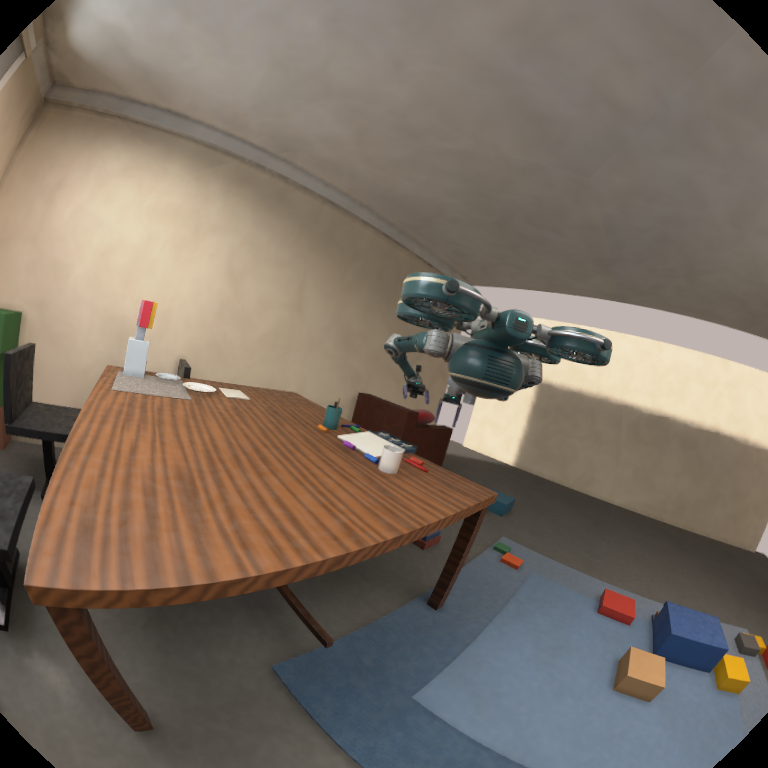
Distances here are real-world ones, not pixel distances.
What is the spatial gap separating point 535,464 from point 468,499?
435.1 centimetres

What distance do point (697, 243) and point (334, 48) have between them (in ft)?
8.89

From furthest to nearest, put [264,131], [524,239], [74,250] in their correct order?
[524,239]
[264,131]
[74,250]

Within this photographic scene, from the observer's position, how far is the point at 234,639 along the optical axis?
79.4cm

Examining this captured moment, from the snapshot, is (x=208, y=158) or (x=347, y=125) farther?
(x=208, y=158)

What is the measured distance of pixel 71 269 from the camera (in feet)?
4.00

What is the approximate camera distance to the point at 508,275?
356.5 centimetres

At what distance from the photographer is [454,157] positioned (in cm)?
166.9

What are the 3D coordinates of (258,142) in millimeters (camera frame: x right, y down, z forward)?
(-1029, -1980, 1794)

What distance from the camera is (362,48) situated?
0.84 metres

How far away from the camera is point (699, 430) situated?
9.148 ft

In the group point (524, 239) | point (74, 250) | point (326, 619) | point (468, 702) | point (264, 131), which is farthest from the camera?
point (524, 239)

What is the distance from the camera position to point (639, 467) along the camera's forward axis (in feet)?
11.28

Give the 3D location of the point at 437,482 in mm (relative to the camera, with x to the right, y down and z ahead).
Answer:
(228, 420, 1240)

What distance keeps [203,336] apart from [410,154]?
2.11 m

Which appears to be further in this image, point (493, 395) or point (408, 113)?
point (408, 113)

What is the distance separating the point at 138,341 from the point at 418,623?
214.5 centimetres

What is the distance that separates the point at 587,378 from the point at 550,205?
3452 millimetres

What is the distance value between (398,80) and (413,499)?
6.699 feet

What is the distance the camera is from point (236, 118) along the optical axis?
4.787 feet

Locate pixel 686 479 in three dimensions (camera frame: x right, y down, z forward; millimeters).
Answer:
(4600, 1452, 2822)

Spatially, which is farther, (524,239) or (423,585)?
(524,239)

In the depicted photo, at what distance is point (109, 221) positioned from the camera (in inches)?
52.23
